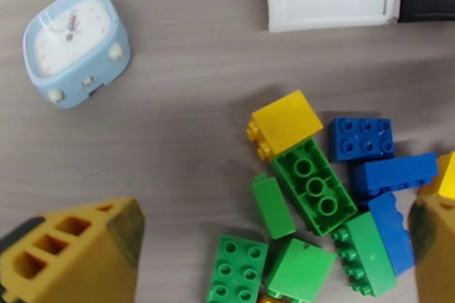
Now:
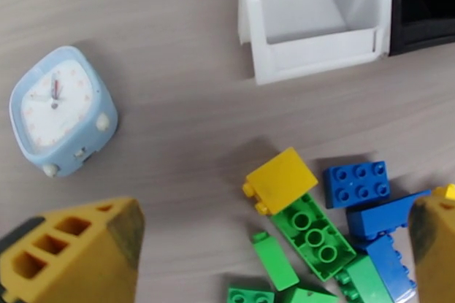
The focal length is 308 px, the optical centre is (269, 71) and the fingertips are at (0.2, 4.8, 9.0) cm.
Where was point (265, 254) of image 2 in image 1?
[263, 197]
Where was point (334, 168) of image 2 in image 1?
[340, 118]
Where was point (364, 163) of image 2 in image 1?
[370, 118]
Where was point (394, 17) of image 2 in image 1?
out of view
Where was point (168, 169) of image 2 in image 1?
[174, 109]
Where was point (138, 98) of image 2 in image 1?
[153, 39]
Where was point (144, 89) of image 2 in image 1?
[160, 32]
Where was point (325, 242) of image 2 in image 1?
[326, 193]
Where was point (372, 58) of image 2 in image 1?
[382, 20]
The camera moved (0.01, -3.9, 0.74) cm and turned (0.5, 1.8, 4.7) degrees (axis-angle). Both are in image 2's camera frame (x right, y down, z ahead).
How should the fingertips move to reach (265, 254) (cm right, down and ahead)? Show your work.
Same point in image 1: (263, 197)
Lens distortion: too large to triangulate
Estimated depth ≈ 17.1 cm
Right of the camera ≈ -0.3 cm
Down from the camera ≈ 11.8 cm
Offset = (right, down, depth) − fingertips = (-0.3, 11.8, 17.1) − (0.2, 4.8, 9.0) = (-0.5, 7.0, 8.1) cm
Between the fingers? no
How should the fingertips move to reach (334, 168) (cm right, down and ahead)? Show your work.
Same point in image 1: (340, 118)
Lens distortion: too large to triangulate
Estimated depth ≈ 21.5 cm
Right of the camera ≈ 4.8 cm
Down from the camera ≈ 7.1 cm
Offset = (right, down, depth) − fingertips = (4.8, 7.1, 21.5) − (0.2, 4.8, 9.0) = (4.6, 2.3, 12.5) cm
Between the fingers? no
